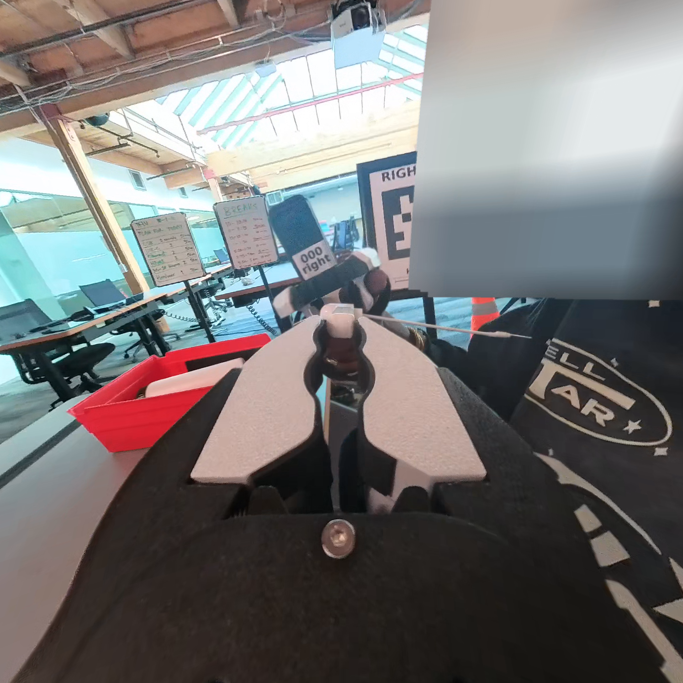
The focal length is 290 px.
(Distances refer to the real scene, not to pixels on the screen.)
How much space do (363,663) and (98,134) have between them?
22.932 ft

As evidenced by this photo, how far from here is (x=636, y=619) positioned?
6.91 inches

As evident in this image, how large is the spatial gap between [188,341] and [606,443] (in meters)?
4.337

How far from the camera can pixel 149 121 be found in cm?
467.2

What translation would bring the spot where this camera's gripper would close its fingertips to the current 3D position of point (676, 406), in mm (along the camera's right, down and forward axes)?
(218, 52, 43)

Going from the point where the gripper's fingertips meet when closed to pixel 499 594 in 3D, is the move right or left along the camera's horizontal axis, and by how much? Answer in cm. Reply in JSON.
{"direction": "right", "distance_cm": 2.4}

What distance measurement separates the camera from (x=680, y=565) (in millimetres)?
160

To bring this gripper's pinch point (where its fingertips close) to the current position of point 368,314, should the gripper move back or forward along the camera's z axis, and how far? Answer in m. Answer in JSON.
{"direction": "forward", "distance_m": 0.093}

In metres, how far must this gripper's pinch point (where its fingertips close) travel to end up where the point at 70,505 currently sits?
0.532

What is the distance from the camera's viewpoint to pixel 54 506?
0.417m

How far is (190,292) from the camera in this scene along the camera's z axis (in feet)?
5.108

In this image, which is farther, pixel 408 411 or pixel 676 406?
pixel 676 406

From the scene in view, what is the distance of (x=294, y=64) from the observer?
4.171 m

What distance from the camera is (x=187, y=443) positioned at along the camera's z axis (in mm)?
70

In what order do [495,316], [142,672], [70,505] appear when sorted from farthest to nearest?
1. [495,316]
2. [70,505]
3. [142,672]

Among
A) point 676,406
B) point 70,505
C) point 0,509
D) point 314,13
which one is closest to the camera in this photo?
point 676,406

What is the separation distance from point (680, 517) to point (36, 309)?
3864 millimetres

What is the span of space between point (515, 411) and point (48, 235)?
6.656 m

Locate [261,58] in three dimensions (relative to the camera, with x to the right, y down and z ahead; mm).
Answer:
(-913, -3253, 3290)

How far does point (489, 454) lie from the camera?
67 mm

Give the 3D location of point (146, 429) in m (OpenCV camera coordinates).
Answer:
(-0.326, 0.148, 0.479)

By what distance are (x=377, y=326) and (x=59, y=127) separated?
219.25 inches

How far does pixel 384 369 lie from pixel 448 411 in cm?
2.4

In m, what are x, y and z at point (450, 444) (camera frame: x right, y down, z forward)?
(0.027, 0.025, 0.070)

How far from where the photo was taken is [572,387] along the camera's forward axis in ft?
0.839

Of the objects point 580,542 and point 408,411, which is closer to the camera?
point 580,542

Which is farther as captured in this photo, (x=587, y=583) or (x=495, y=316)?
(x=495, y=316)
